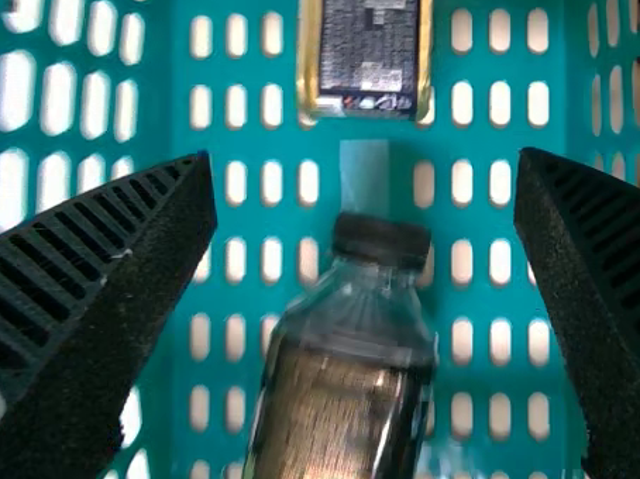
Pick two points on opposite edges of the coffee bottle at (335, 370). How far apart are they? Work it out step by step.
True size ≈ 6.2 cm
Opposite edges: (267, 357), (430, 390)
Size in pixels = √((430 − 267)² + (390 − 357)²) = 166 px
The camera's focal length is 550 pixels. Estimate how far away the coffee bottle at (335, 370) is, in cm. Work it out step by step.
Distance = focal length × true size ÷ size in pixels = 550 × 6.2 ÷ 166 = 20.5 cm
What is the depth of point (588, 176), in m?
0.114
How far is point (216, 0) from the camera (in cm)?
26.4
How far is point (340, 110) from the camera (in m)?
0.223
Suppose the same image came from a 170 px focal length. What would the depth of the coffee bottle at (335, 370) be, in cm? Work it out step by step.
Distance = focal length × true size ÷ size in pixels = 170 × 6.2 ÷ 166 = 6.3 cm
